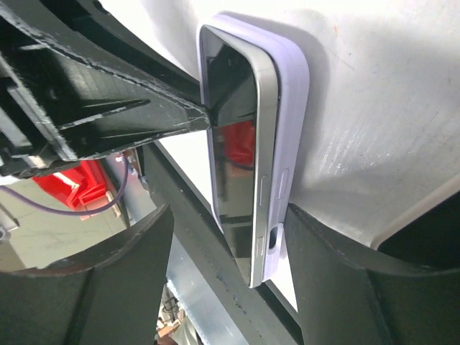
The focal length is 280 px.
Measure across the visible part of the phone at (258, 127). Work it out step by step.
Real size ~ 13.8 cm
Edge pixels: (250, 24), (271, 275)
Size in the image = sqrt((271 - 250)**2 + (275 - 24)**2) = 252 px
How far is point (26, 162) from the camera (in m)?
0.153
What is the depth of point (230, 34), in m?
0.117
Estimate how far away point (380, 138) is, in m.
0.096
